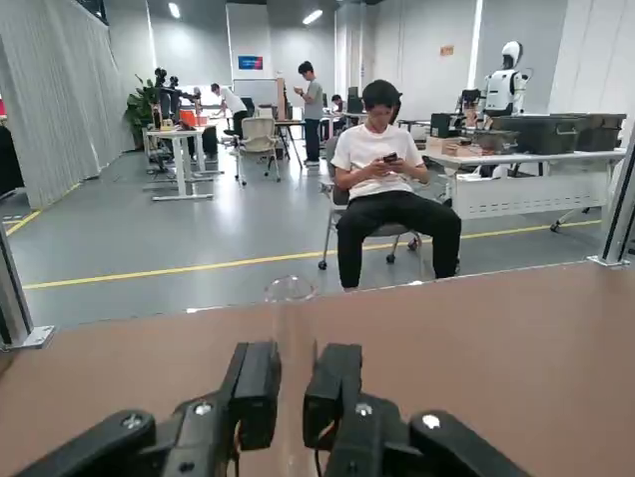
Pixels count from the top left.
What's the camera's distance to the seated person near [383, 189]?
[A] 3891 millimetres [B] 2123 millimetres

B

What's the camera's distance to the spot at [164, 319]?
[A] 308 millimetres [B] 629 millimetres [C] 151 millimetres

B

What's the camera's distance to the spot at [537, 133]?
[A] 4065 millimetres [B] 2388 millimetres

B

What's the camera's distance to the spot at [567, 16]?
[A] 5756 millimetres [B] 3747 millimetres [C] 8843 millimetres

B

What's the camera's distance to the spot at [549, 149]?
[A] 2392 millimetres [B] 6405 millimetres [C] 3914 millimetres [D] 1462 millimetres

A

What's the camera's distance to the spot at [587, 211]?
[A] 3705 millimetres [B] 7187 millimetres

A

